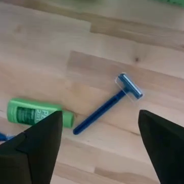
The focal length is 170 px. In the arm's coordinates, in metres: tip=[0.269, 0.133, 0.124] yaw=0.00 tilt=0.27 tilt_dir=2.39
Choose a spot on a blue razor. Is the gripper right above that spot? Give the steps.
Blue razor: at (104, 110)
Going straight down, the gripper lands at: (114, 88)
Error right in the picture ≈ -0.013 m
Error up in the picture ≈ -0.031 m
Picture right, in the arm's axes = (cos(yaw), sin(yaw)) = (cos(0.00), sin(0.00)) = (1.000, 0.000)
Picture up, in the arm's axes = (-sin(yaw), cos(yaw)) = (0.000, 1.000)
Move = error right · picture right + error up · picture up = -0.013 · (1.000, 0.000) + (-0.031) · (0.000, 1.000) = (-0.013, -0.031) m
Goal = tip + move = (0.269, 0.133) + (-0.013, -0.031) = (0.256, 0.102) m
Distance to move = √((-0.013)² + (-0.031)²) = 0.034 m
Lined up (within 0.02 m)? 0.034 ≥ 0.02, so no
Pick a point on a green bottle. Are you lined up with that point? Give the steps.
Green bottle: at (36, 112)
Going straight down, the gripper lands at: (114, 88)
Error right in the picture ≈ -0.109 m
Error up in the picture ≈ -0.034 m
Picture right, in the arm's axes = (cos(yaw), sin(yaw)) = (cos(0.00), sin(0.00)) = (1.000, 0.000)
Picture up, in the arm's axes = (-sin(yaw), cos(yaw)) = (0.000, 1.000)
Move = error right · picture right + error up · picture up = -0.109 · (1.000, 0.000) + (-0.034) · (0.000, 1.000) = (-0.109, -0.034) m
Goal = tip + move = (0.269, 0.133) + (-0.109, -0.034) = (0.160, 0.099) m
Distance to move = √((-0.109)² + (-0.034)²) = 0.114 m
Lined up (within 0.02 m)? 0.114 ≥ 0.02, so no
